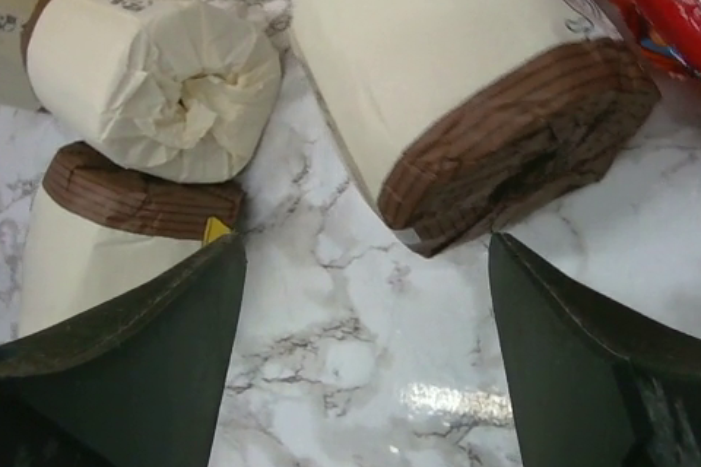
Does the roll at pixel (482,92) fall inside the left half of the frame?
no

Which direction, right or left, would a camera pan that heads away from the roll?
left

